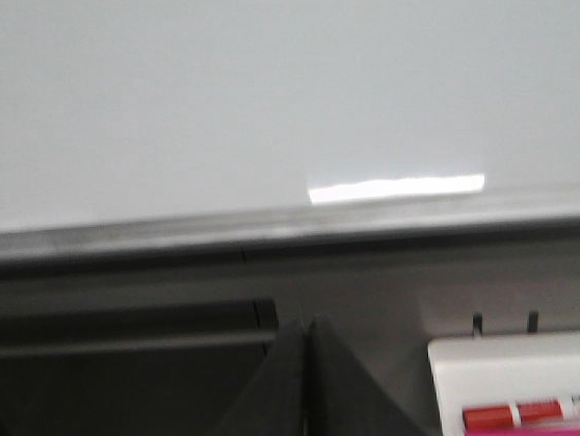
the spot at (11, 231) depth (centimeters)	34.3
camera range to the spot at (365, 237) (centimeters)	30.3
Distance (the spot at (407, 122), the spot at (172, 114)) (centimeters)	14.5
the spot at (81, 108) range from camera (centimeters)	33.1
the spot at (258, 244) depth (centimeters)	31.2
